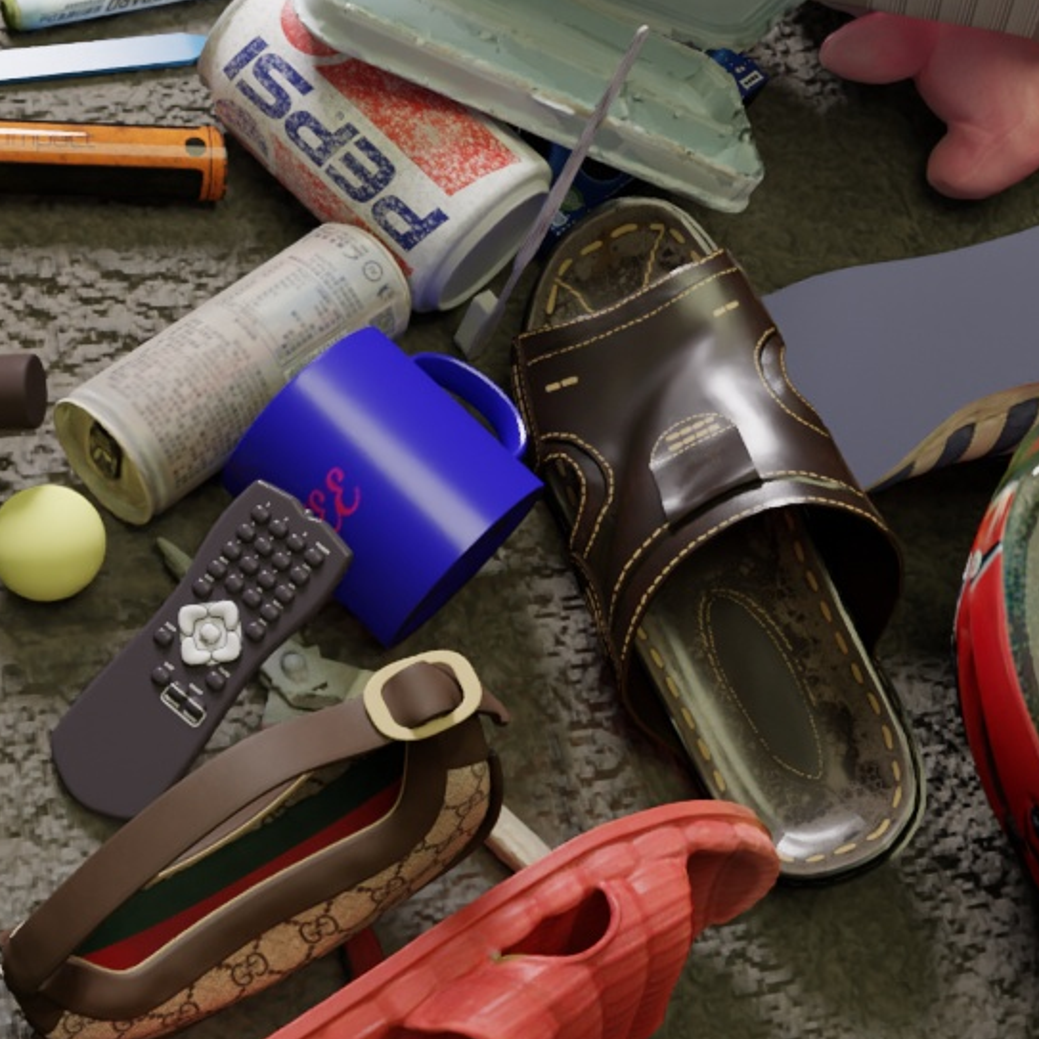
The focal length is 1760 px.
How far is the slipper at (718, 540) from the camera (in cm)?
63.5
